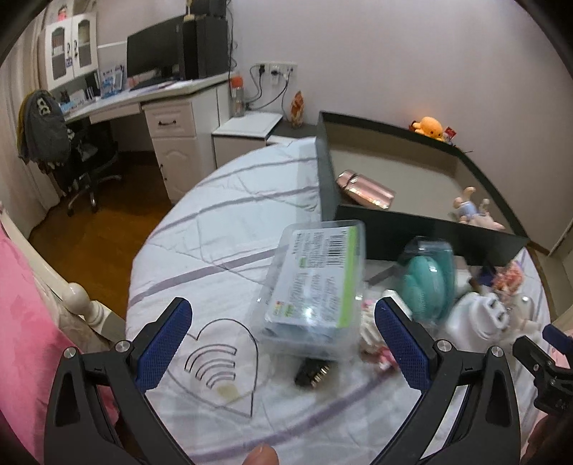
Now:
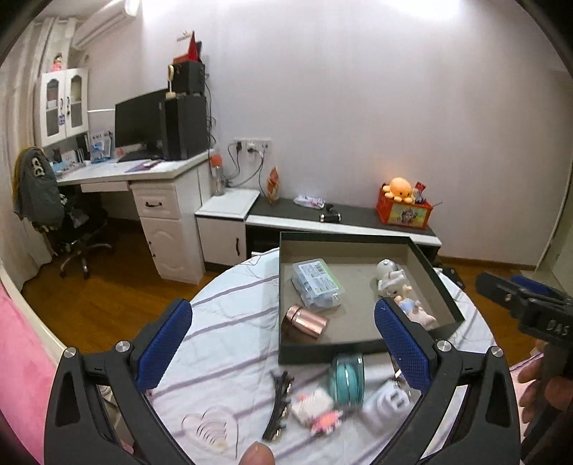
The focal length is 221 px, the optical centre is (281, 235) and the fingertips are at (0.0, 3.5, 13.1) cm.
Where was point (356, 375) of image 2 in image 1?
[444, 272]
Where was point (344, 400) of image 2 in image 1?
[428, 308]
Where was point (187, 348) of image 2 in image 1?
[187, 230]
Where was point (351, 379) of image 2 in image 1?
[436, 278]
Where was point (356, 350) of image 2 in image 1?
[436, 236]
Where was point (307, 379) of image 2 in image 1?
[368, 279]
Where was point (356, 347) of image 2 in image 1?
[436, 230]
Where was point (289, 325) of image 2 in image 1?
[342, 193]
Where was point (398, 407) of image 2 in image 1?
[498, 321]
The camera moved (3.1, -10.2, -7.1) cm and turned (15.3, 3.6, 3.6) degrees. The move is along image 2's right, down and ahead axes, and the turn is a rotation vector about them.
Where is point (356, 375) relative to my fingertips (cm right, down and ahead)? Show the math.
Match in image 1: (444, 272)
Lens distortion: too large to triangulate
Depth by eye ≈ 19.5 cm
Right of the camera ≈ 8.2 cm
Down from the camera ≈ 15.2 cm
From the fingertips = (right, down, depth) - fingertips = (8.2, 15.2, 19.5) - (0.0, 3.5, 13.1) = (8.2, 11.7, 6.4) cm
Between the fingers? no
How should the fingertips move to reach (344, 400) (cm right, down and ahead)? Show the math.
Match in image 1: (428, 308)
Lens distortion: too large to triangulate
Depth by eye ≈ 18.3 cm
Right of the camera ≈ 6.8 cm
Down from the camera ≈ 17.9 cm
From the fingertips = (right, down, depth) - fingertips = (6.8, 17.9, 18.3) - (0.0, 3.5, 13.1) = (6.8, 14.4, 5.2) cm
Between the fingers? no
